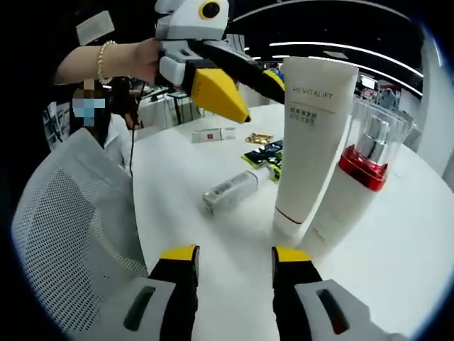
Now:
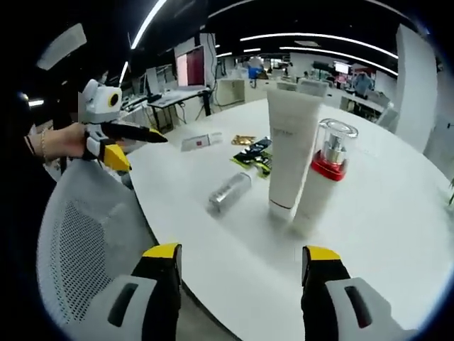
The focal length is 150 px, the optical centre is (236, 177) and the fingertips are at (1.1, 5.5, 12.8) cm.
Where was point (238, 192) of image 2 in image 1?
[239, 193]
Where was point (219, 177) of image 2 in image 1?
[223, 175]
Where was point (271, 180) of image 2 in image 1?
[280, 182]
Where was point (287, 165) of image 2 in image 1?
[304, 162]
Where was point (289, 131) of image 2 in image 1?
[312, 112]
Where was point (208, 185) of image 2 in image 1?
[209, 181]
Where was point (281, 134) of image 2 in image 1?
[301, 117]
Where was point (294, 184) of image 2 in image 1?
[310, 191]
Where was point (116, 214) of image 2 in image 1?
[105, 200]
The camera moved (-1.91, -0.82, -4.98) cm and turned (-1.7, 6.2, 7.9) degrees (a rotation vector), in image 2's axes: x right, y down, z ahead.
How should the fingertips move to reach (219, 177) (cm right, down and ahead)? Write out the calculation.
In image 1: (223, 175)
Lens distortion: small
With the camera's turn undone = (223, 175) rotated by (1.7, -6.2, -7.9) degrees = (206, 173)
Shift in x = 206 - 219 = -13 px
Pixels from centre = 206 - 236 = -30 px
Depth = (focal length * move right - pixels from centre * move ahead) / shift = (150 * (-1.91) - (-30) * (-4.98)) / (-13) = (-286.5 - 149.4) / (-13) = -435.9 / (-13) = 33.5 cm
Right of the camera = (x - centre x) * depth / focal length = (219 - 236) * 33.5 / 150 = -3.8 cm
Down from the camera = (y - centre y) * depth / focal length = (177 - 177) * 33.5 / 150 = 0.0 cm
Offset = (right, down, depth) - fingertips = (-3.8, 0.0, 33.5) - (1.1, 5.5, 12.8) = (-4.9, -5.5, 20.7) cm
Between the fingers? no
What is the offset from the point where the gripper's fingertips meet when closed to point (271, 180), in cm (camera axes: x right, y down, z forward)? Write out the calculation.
In image 1: (280, 182)
Lens distortion: small
With the camera's turn undone = (280, 182) rotated by (1.7, -6.2, -7.9) degrees = (263, 173)
Shift in x = 263 - 271 = -8 px, too small to triangulate
Depth ~ 20.5 cm
Right of the camera ~ 4.9 cm
Down from the camera ~ 0.3 cm
Offset = (right, down, depth) - fingertips = (4.9, 0.3, 20.5) - (1.1, 5.5, 12.8) = (3.8, -5.2, 7.7) cm
Between the fingers? no
